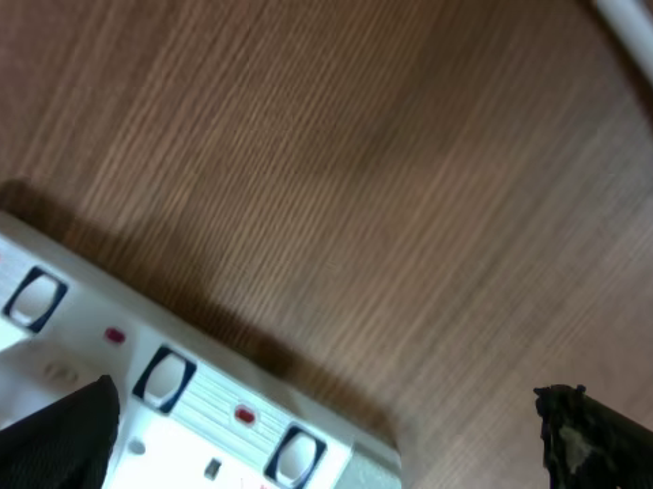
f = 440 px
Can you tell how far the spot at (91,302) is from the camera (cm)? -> 15.9 cm
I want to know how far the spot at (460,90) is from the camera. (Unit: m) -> 0.154 m
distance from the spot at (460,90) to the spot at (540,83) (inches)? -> 1.1 in
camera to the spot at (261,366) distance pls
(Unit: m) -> 0.176 m
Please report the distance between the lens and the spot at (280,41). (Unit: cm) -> 15.8 cm
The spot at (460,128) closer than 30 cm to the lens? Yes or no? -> Yes
